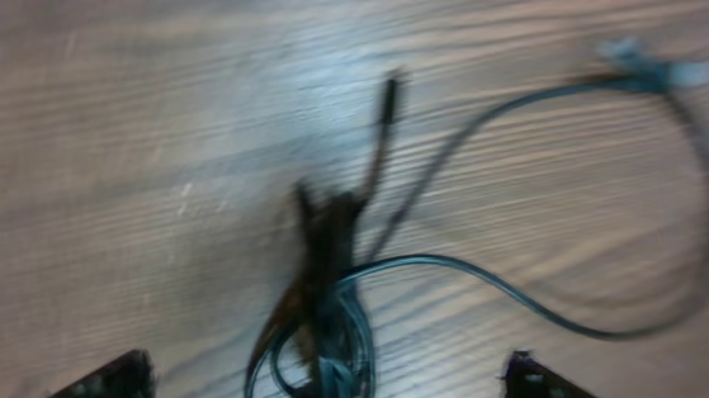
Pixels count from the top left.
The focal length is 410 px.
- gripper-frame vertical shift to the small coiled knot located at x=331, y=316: Down by 0.06 m.
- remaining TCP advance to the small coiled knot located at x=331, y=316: 0.10 m.
